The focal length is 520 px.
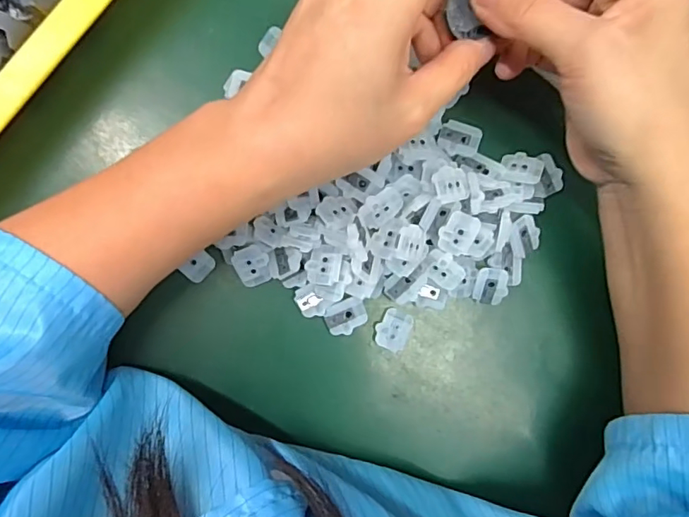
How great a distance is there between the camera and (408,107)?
0.668ft

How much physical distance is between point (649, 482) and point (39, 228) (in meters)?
0.289

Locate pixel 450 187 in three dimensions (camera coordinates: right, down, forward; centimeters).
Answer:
(5.0, -3.4, 24.9)

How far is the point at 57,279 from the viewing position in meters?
0.196

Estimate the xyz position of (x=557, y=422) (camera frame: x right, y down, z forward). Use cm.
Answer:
(11.8, 9.1, 28.5)

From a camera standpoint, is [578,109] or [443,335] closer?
[578,109]

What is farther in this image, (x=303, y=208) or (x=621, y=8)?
(x=303, y=208)

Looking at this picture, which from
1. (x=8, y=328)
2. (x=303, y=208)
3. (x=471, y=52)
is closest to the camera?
(x=8, y=328)

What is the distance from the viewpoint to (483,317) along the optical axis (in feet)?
0.919

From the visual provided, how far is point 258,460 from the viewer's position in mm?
202

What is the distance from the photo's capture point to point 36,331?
19.0 cm

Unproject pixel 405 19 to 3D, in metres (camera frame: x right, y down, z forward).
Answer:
(0.021, -0.084, 0.184)

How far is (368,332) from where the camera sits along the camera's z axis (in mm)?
273

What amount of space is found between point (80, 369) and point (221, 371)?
0.236ft

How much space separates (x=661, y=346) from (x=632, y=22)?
135 millimetres

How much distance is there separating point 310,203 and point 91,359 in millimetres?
120

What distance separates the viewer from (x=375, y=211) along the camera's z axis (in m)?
0.252

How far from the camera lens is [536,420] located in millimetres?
286

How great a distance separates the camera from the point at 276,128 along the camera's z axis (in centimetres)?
19.7

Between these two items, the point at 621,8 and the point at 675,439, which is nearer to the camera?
the point at 621,8

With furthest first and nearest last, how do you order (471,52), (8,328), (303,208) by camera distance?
(303,208)
(471,52)
(8,328)

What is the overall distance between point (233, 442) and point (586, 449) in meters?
0.193

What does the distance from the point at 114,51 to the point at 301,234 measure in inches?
5.36
